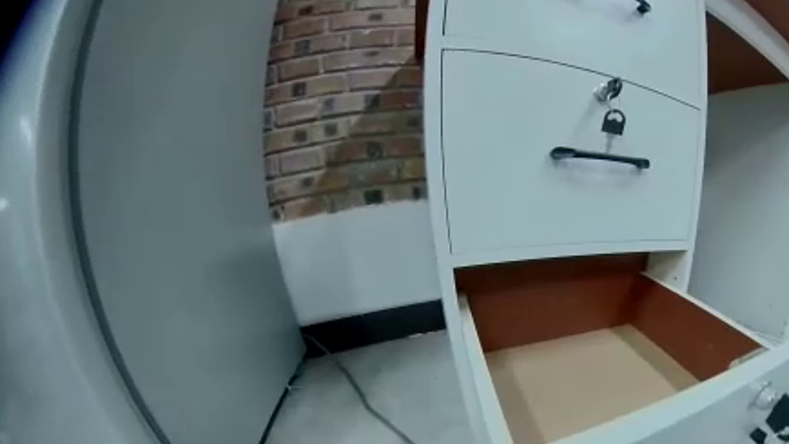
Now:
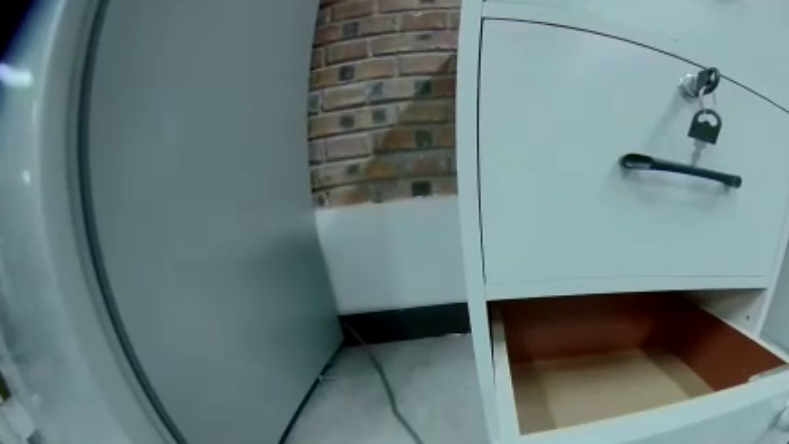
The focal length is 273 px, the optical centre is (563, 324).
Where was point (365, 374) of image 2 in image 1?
[333, 380]
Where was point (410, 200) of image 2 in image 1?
[364, 208]
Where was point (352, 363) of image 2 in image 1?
[319, 371]
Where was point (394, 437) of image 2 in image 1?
[371, 431]
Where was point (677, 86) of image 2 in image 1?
[592, 93]
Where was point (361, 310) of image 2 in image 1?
[322, 319]
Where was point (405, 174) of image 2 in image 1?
[357, 184]
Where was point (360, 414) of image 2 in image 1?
[333, 415]
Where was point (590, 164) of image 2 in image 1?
[528, 156]
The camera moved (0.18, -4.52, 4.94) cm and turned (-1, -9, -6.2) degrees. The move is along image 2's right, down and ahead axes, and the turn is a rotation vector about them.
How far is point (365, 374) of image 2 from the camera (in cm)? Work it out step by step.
Same point in image 1: (333, 380)
Lens distortion: too large to triangulate
Depth ≈ 51.6 cm
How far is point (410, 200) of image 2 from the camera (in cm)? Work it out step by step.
Same point in image 1: (364, 208)
Lens distortion: too large to triangulate
Depth ≈ 56.1 cm
